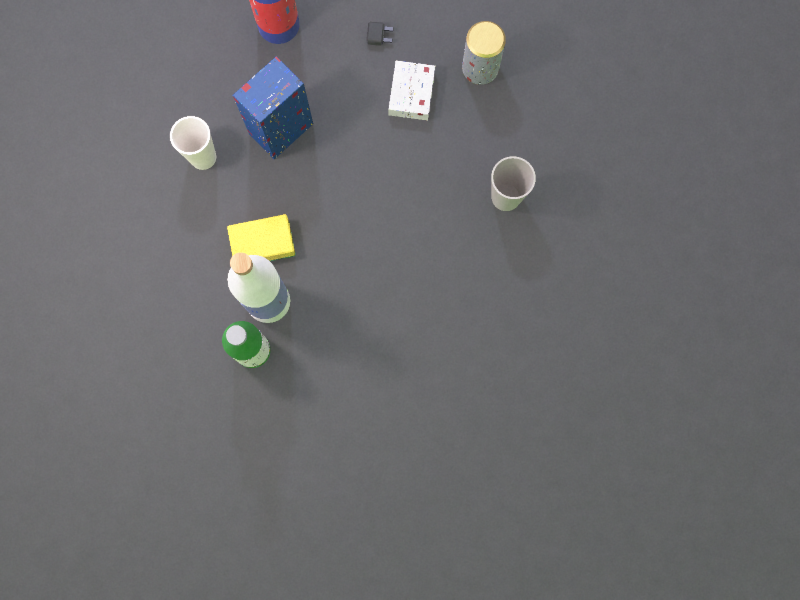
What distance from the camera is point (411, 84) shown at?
68.07 inches

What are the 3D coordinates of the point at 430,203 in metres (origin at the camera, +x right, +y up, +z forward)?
(0.053, 0.169, 1.720)

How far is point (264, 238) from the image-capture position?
166.8 cm

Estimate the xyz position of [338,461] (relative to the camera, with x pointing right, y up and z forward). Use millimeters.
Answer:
(-103, -270, 1638)

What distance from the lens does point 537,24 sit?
178.1 centimetres

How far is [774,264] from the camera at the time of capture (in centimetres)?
170.1

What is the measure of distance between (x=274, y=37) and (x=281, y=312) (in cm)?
49.9

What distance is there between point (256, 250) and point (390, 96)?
0.371m

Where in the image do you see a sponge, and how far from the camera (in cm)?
[263, 238], 166.8 cm

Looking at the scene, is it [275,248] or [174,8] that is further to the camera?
[174,8]

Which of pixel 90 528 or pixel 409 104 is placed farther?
pixel 409 104

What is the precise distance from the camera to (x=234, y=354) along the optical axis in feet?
5.047

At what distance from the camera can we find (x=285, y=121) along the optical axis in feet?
5.359

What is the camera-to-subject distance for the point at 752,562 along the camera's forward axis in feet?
5.281

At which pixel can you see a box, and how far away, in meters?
(274,107), 1.559 meters

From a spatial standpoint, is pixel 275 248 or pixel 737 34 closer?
pixel 275 248

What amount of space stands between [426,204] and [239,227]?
32.6 cm

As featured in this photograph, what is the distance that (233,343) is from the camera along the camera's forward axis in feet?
4.912

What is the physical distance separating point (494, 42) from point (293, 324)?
584 millimetres
